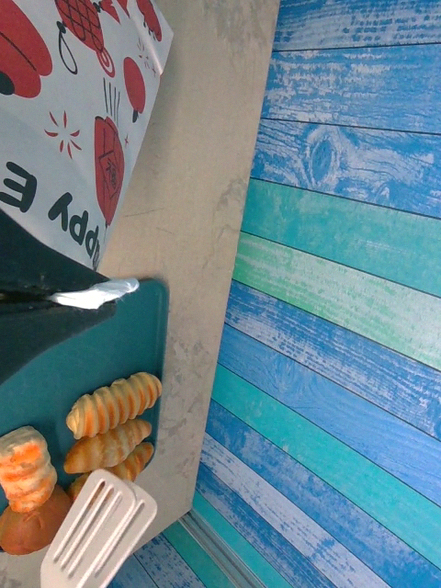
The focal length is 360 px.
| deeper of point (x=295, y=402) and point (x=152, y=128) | point (x=295, y=402) |
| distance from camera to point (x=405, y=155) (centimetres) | 46 |
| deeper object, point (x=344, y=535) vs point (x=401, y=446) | point (x=344, y=535) |
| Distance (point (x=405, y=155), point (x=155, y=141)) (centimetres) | 32 |
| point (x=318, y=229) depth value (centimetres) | 56 |
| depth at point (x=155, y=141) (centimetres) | 45 |
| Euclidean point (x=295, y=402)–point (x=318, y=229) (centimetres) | 31 |
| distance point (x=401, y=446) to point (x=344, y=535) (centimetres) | 22 |
